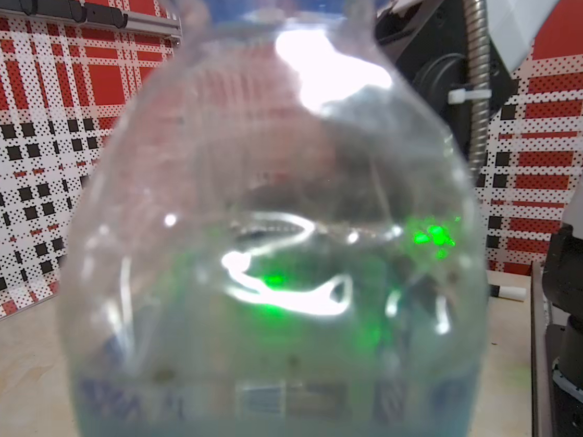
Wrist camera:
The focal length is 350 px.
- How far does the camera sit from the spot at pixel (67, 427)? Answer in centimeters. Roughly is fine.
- approximately 33 cm
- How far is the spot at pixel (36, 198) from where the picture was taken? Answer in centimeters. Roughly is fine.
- approximately 63 cm
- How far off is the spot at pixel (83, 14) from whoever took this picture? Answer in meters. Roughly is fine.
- approximately 0.63 m
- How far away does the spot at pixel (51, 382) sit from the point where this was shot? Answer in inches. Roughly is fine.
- approximately 16 in
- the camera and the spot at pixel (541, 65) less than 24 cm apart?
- nope
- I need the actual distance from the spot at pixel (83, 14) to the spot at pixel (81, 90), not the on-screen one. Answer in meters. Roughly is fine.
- approximately 0.12 m
